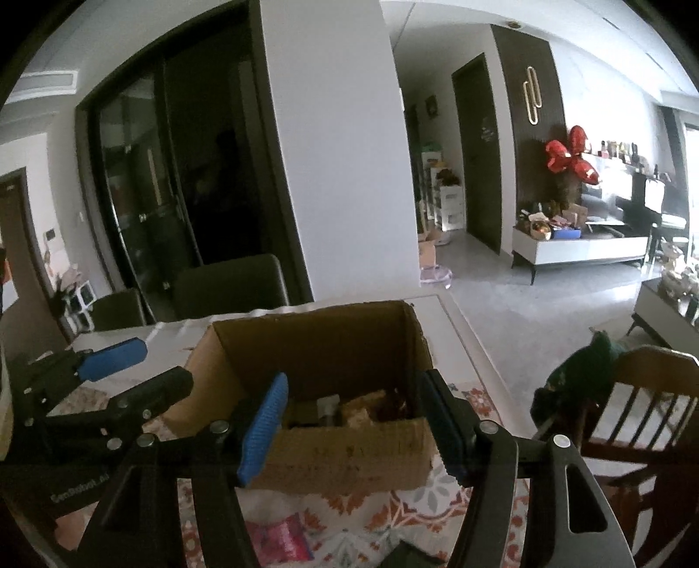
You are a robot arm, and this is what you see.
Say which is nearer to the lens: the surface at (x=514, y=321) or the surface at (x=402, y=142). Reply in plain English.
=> the surface at (x=402, y=142)
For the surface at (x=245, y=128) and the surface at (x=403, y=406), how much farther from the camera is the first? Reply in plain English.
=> Roughly 87.4 cm.
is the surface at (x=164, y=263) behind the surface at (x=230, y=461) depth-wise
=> yes
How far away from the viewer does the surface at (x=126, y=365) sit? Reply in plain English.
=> About 13.1 cm from the camera.
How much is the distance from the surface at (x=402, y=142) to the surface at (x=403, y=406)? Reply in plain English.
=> It's about 117.8 cm.
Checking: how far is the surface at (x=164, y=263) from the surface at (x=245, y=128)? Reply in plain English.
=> Roughly 101.9 cm in a straight line.
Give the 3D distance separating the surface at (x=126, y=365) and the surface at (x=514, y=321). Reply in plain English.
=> Close to 186.2 cm.
